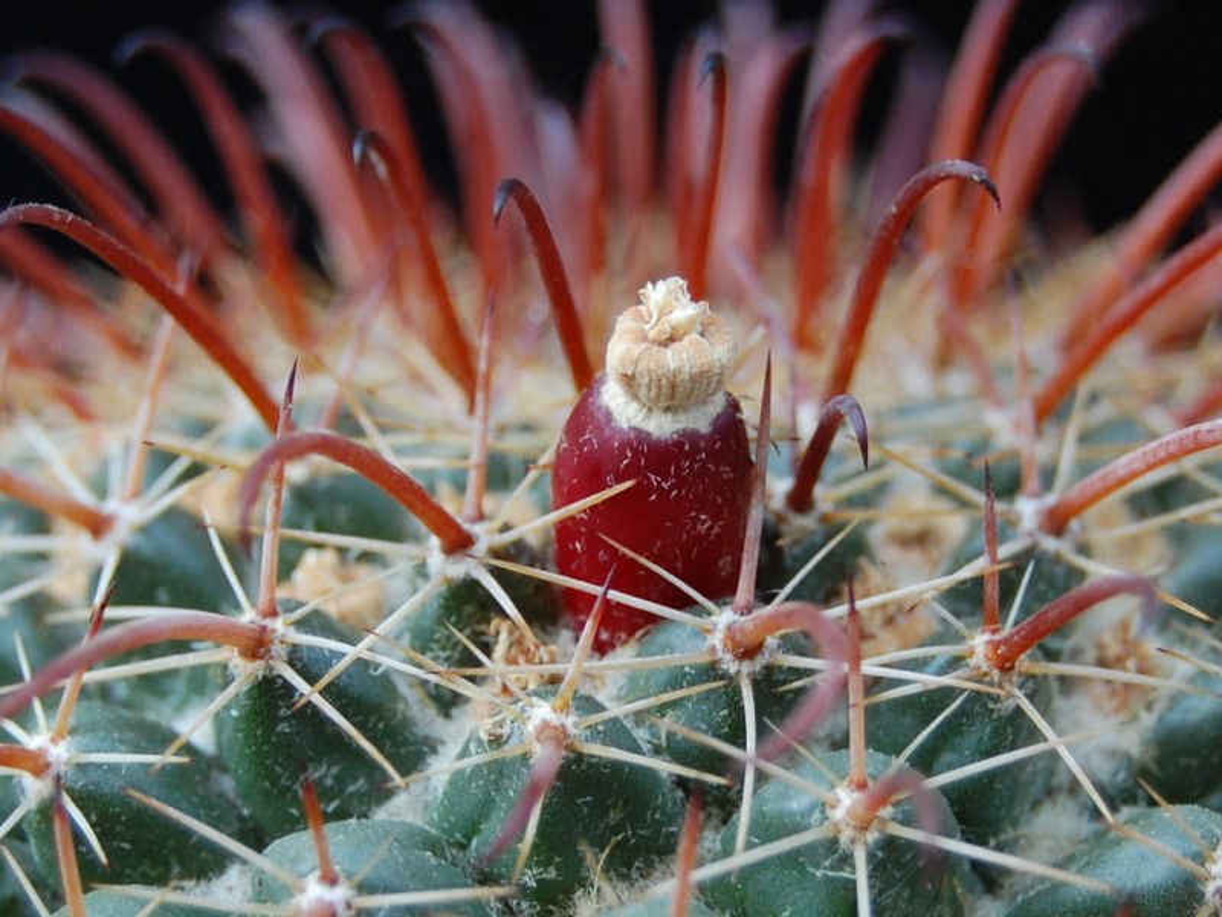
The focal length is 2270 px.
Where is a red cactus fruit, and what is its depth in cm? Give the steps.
Location: (662, 457)
Opposite edges: (631, 635), (680, 280)
Span in pixels = √((680 − 631)² + (635 − 280)²) = 358 px
Actual span ≈ 1.5 cm
Distance from the camera = focal length × actual span / span in pixels = 2270 × 1.5 / 358 = 9.5 cm
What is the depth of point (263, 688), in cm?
9.5
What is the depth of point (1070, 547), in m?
0.105
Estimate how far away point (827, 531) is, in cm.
10.5
